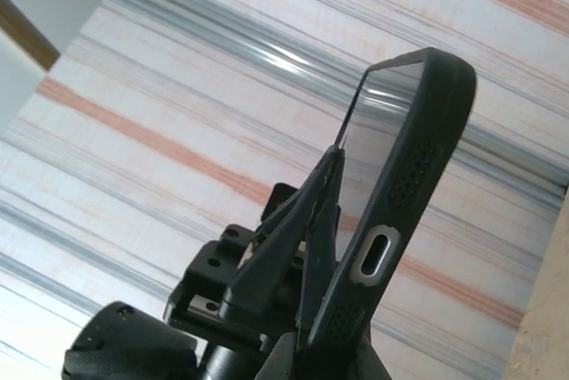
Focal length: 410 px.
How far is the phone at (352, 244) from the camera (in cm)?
8.4
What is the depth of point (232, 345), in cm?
19.1
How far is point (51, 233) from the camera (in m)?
0.683
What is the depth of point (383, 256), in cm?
8.5
